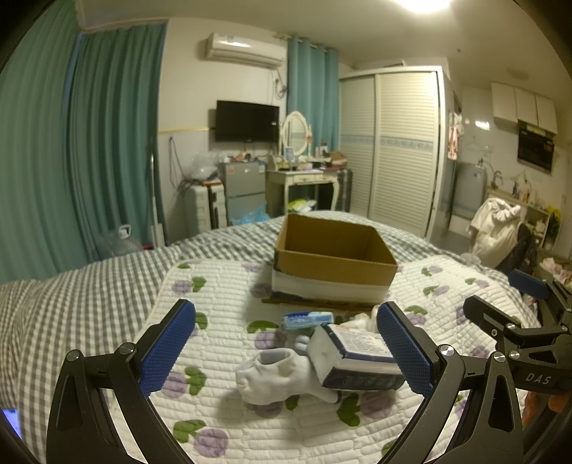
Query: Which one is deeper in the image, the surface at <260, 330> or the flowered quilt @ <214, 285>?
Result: flowered quilt @ <214, 285>
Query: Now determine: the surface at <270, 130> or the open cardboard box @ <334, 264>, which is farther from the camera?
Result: surface at <270, 130>
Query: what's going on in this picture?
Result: a gripper is over a bed with a flowered quilt that has a cardboard box, a small blue pack and some white bundles on it, in a room with curtains and a wardrobe.
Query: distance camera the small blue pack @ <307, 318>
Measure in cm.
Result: 30.8
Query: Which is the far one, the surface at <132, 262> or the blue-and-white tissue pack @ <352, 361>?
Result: surface at <132, 262>
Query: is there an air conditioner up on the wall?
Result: yes, there's a white one mounted high on the wall.
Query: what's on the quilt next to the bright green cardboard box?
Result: the box is brown, not green
